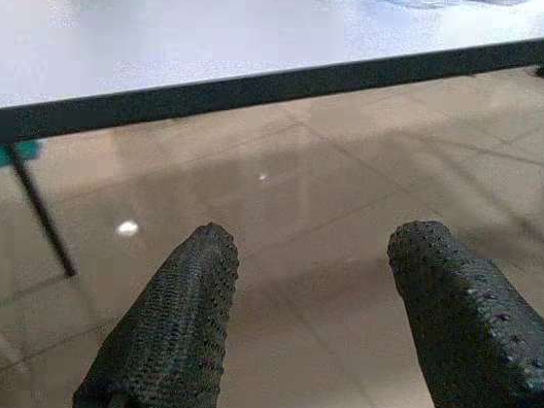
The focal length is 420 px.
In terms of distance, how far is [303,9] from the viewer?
13.05 inches

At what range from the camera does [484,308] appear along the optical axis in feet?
0.21

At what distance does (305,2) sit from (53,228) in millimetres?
796

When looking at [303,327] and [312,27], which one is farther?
[303,327]

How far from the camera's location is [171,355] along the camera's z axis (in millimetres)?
62

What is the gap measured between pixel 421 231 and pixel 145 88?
185mm

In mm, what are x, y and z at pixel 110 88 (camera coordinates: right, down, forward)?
(-87, -63, 228)

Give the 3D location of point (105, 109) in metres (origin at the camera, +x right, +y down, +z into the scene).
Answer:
(-0.092, -0.052, 0.233)

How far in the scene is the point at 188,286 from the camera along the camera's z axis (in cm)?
7.2

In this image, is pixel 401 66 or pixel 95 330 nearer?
pixel 401 66

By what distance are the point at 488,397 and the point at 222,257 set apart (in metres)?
0.05

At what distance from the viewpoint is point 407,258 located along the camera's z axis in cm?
9.2

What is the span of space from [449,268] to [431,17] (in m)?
0.30

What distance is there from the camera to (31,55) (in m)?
0.26

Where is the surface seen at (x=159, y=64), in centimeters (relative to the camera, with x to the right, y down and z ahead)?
(-6.6, -8.2, 24.7)

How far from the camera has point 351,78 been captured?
0.26 meters

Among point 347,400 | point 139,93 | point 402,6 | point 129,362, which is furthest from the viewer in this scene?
point 347,400

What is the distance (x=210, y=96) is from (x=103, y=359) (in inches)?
7.88

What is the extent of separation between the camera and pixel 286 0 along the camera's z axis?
0.35 metres

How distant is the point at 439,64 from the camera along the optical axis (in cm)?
27.1

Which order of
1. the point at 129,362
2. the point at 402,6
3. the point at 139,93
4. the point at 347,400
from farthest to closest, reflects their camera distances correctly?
the point at 347,400
the point at 402,6
the point at 139,93
the point at 129,362

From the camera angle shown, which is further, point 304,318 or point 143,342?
point 304,318
